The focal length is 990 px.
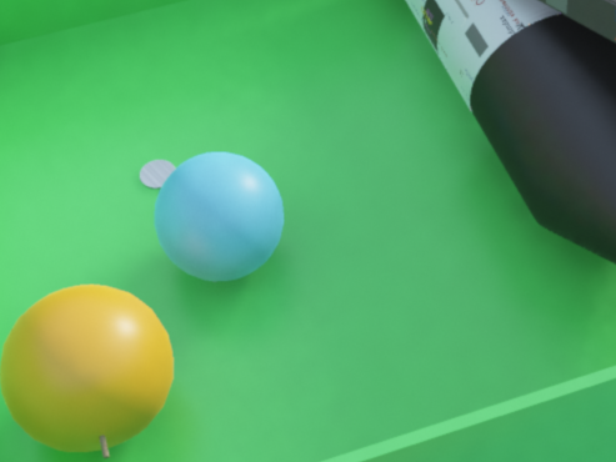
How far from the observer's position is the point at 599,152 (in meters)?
0.47

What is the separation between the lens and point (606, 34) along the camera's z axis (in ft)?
1.50

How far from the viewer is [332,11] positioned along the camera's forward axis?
25.60 inches

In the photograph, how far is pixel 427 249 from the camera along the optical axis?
0.53 metres

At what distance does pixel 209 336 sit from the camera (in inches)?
19.97

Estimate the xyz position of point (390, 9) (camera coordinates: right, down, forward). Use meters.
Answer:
(0.055, -0.147, 0.649)

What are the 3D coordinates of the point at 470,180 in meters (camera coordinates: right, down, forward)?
(0.092, -0.029, 0.560)

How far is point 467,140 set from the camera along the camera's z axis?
0.58 metres

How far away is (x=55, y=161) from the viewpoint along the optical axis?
22.95 inches

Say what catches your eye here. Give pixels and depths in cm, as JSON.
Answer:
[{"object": "ball", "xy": [219, 216], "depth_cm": 47.8}, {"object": "coin", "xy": [155, 174], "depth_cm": 57.1}, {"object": "bottle", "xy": [557, 110], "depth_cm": 48.1}]

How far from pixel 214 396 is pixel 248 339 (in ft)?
0.12

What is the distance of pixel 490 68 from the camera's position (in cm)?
51.8
